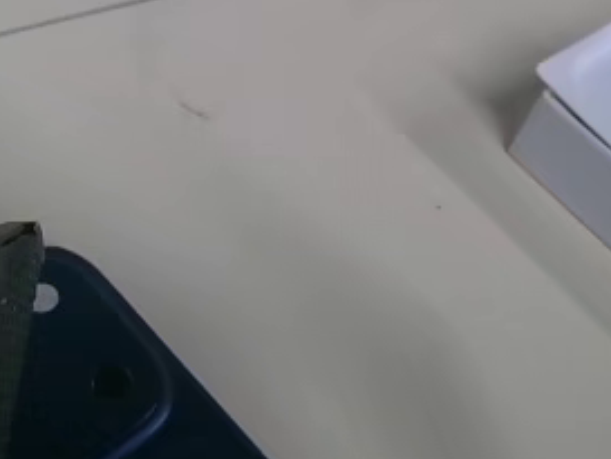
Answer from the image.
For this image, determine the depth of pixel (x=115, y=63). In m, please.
about 0.200m

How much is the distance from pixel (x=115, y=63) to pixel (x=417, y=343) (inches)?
about 3.6in

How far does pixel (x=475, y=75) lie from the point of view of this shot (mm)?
about 238mm

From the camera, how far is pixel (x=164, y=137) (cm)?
about 19.1cm

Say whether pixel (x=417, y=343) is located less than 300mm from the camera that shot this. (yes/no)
yes

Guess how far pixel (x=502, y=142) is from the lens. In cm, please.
about 22.3cm

